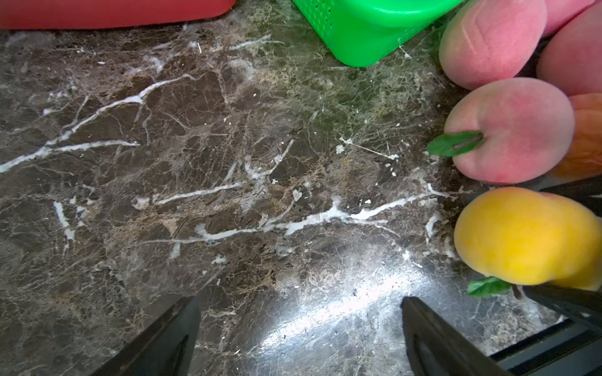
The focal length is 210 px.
Best lateral move for the gripper to line up with the pink fuzzy peach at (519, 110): right.
Horizontal move in the image needed to bring the pink fuzzy peach to the glossy green perforated basket at (362, 29): left.
In image terms, the vertical direction the pink fuzzy peach must move to reach the glossy green perforated basket at (362, 29) is up.
